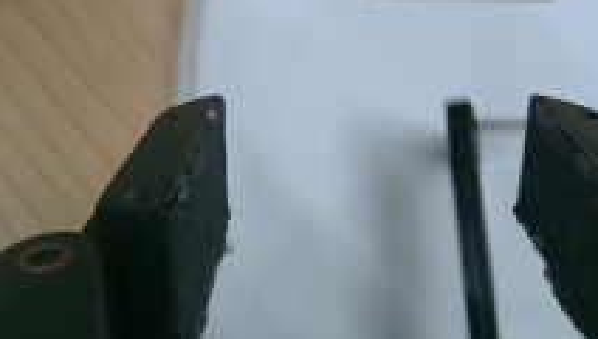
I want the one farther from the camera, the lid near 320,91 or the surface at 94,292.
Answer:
The lid near 320,91
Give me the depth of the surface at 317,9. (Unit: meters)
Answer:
0.193 m
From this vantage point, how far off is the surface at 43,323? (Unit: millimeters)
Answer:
60 mm
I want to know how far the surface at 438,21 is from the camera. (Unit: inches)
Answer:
7.7 in
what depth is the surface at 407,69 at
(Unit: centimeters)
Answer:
19.1 cm
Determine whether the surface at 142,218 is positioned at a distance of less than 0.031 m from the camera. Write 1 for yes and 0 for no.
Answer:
0
